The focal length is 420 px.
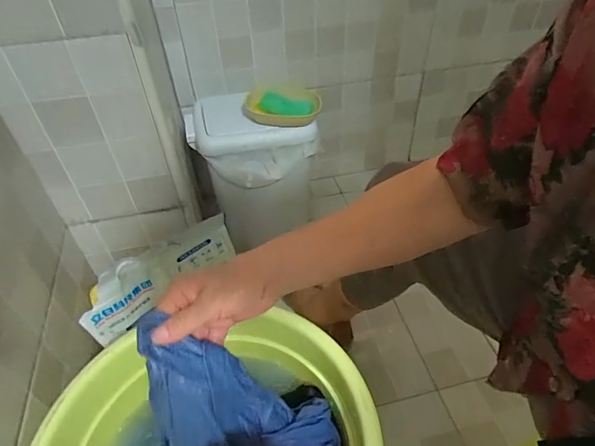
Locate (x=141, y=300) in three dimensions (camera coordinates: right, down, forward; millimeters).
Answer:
(-257, 128, 693)

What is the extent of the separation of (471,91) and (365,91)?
13.71 inches

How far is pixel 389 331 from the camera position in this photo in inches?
33.37

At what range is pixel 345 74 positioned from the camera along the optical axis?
108.3 cm

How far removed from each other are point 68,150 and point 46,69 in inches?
4.85

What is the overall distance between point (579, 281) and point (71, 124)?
642mm

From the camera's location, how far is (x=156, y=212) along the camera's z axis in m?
0.75

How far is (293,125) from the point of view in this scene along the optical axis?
0.83 meters

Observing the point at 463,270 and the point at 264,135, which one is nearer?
the point at 463,270

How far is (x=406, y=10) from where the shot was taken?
3.359 ft

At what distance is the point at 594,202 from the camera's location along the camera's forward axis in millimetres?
239

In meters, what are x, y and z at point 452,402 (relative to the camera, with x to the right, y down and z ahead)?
(0.290, 0.336, 0.770)

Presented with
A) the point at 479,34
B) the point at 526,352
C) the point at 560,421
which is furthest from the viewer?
the point at 479,34

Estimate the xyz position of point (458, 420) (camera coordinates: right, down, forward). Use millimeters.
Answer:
(293, 358, 748)

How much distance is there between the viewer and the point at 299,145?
2.794ft

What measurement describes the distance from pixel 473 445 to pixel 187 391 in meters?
0.58

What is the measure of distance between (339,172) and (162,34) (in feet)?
2.00

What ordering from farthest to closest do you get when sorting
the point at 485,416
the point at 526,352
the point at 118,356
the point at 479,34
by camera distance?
the point at 479,34, the point at 485,416, the point at 118,356, the point at 526,352

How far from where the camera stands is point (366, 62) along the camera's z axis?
1.08 meters

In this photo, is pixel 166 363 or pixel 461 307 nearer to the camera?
pixel 166 363

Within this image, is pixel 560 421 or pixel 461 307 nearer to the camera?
pixel 560 421

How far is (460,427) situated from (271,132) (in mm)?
652

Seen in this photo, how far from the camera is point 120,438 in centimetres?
52.5
